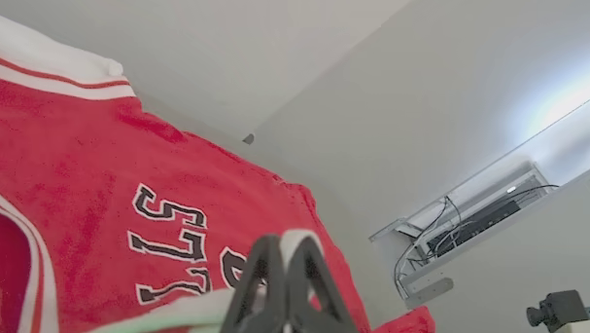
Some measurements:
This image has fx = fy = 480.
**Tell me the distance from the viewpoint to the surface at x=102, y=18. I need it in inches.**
21.4 in

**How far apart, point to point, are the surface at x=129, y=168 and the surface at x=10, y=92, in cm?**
8.6 cm

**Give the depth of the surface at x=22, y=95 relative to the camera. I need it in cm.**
29.1 cm

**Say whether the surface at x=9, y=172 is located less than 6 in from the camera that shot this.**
nope

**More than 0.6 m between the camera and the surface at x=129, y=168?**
nope

